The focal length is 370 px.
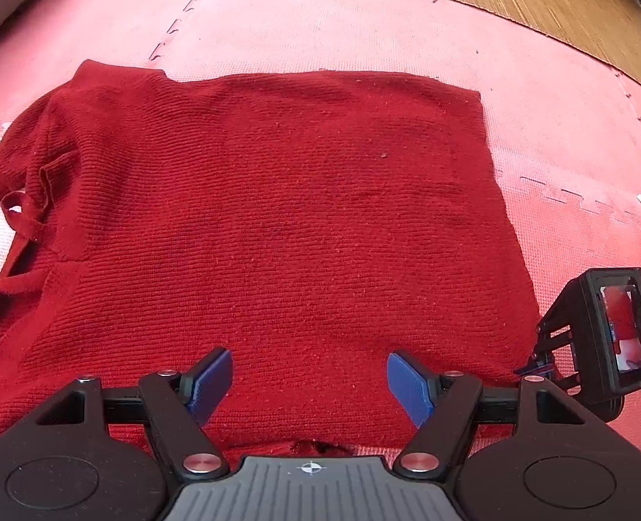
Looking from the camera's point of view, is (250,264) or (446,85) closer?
(250,264)

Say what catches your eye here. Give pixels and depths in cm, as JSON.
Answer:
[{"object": "red knit sweater", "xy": [268, 223], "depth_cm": 37.6}, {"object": "pink foam mat", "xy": [318, 16], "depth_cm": 51.7}]

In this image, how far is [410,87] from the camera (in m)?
0.461

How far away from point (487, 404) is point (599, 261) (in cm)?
47.6

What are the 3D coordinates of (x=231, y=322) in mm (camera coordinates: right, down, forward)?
(-85, 59, 339)

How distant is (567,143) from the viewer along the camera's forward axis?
0.474 meters

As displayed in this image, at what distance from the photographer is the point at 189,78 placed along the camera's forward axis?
0.445 meters

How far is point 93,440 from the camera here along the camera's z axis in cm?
5.9

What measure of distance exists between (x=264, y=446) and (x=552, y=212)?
45.5 cm

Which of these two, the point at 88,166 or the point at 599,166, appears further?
the point at 599,166

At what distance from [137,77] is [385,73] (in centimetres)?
35.0

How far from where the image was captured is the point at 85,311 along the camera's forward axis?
1.058ft

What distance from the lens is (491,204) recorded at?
41.4 cm

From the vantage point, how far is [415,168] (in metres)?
0.417

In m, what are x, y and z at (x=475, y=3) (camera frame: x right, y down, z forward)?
(0.337, -0.557, 0.594)

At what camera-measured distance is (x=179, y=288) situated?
1.132 feet

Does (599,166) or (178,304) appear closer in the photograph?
(178,304)

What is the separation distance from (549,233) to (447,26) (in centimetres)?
42.6
